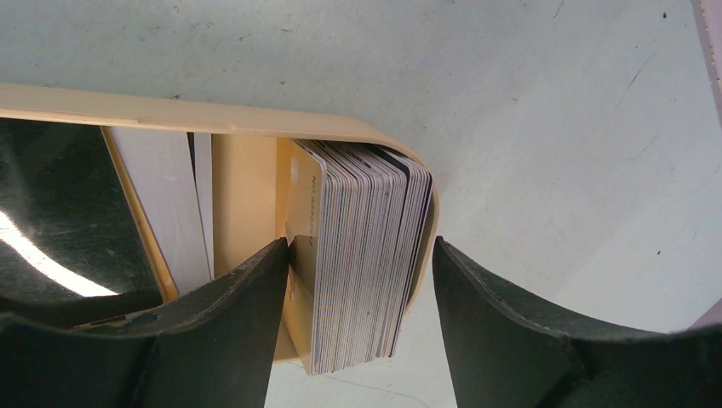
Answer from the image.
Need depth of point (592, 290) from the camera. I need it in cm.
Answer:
29.9 centimetres
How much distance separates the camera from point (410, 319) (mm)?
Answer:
237 millimetres
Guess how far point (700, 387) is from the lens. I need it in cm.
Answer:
3.6 centimetres
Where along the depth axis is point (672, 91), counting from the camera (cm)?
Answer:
23.0 centimetres
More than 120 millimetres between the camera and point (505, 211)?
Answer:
Yes
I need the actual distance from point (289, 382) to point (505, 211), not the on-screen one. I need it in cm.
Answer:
16.9 centimetres
